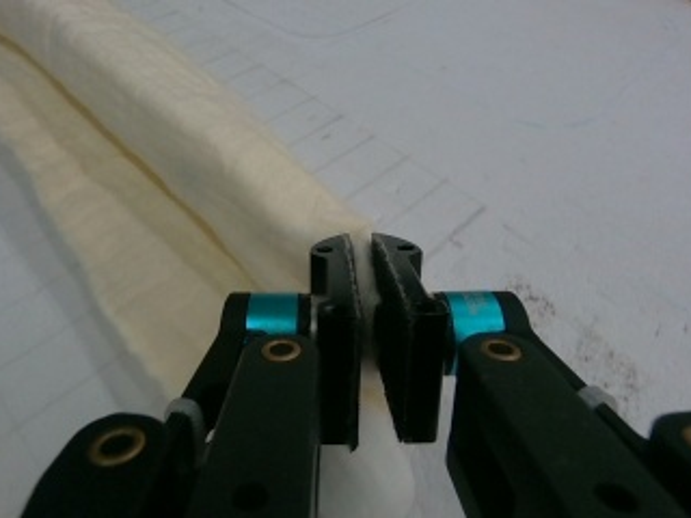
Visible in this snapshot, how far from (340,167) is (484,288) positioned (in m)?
0.076

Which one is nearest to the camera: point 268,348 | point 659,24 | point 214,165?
point 268,348

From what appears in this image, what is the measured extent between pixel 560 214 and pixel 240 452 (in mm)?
173

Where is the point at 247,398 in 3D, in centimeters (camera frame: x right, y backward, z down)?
(-1.3, -5.9, 1.8)

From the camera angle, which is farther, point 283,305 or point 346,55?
point 346,55

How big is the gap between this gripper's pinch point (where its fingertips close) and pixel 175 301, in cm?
5.9

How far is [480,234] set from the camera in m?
0.179

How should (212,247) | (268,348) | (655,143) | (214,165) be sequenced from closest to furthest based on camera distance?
1. (268,348)
2. (214,165)
3. (212,247)
4. (655,143)

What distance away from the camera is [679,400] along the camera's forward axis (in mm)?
145

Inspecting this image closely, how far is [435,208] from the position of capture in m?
0.185

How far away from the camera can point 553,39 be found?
0.279m

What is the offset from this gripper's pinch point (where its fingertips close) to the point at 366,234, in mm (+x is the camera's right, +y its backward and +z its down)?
(4, -6, -15)

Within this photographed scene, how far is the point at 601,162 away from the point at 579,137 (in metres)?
0.018

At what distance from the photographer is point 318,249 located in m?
0.098

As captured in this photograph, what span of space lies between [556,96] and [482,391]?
222mm

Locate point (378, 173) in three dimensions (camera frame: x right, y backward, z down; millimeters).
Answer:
(13, -194, -35)

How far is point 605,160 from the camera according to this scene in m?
0.213

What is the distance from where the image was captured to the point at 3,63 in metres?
0.210

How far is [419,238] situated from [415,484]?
8.6 cm

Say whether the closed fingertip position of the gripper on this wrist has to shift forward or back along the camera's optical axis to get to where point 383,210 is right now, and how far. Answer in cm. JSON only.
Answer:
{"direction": "forward", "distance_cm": 6.9}

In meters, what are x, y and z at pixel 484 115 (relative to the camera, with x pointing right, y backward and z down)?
(0.065, -0.227, -0.068)

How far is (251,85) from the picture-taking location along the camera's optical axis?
226mm

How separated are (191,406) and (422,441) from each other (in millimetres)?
41

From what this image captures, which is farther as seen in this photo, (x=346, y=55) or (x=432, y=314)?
(x=346, y=55)

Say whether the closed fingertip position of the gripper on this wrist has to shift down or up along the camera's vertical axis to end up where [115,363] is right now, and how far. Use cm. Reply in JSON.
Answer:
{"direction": "down", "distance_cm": 2.2}

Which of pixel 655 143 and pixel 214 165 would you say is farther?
pixel 655 143

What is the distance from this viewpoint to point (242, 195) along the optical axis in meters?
0.123
